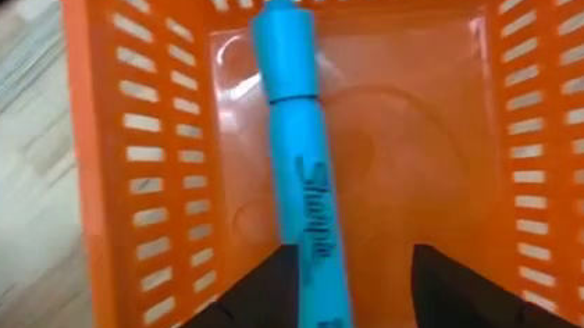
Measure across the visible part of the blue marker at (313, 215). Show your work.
True size ≈ 1.7 cm
Endpoints: (278, 220), (337, 212)
Size in pixels = √((337 - 278)² + (220 - 212)²) = 60 px
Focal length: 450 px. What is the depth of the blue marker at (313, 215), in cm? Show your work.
Depth = focal length · true size / size in pixels = 450 · 1.7 / 60 = 12.8 cm
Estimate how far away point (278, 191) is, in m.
0.128
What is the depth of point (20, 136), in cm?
14.4
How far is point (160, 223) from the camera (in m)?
0.108
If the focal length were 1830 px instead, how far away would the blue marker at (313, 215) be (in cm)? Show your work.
Depth = focal length · true size / size in pixels = 1830 · 1.7 / 60 = 51.9 cm
